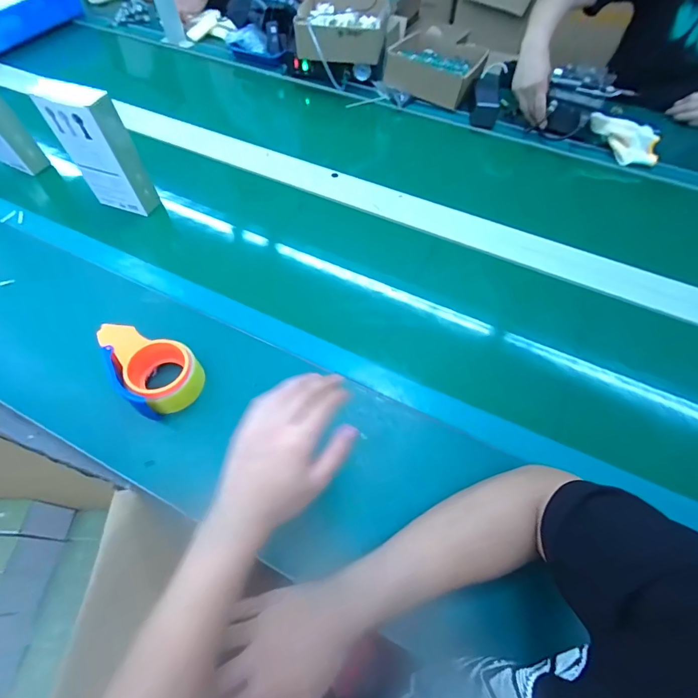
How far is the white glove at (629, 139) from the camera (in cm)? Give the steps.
Endpoints: (589, 122), (660, 140)
Actual size ≈ 14.8 cm
Apparent size = √((660 − 589)² + (140 − 122)²) = 73 px
Focal length ≈ 380 px
Distance = focal length × actual size ÷ apparent size = 380 × 14.8 ÷ 73 = 77.0 cm
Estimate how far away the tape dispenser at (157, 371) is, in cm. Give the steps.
Endpoints: (108, 371), (204, 371)
Actual size ≈ 13.5 cm
Apparent size = 204 − 108 = 96 px
Distance = focal length × actual size ÷ apparent size = 380 × 13.5 ÷ 96 = 53.4 cm
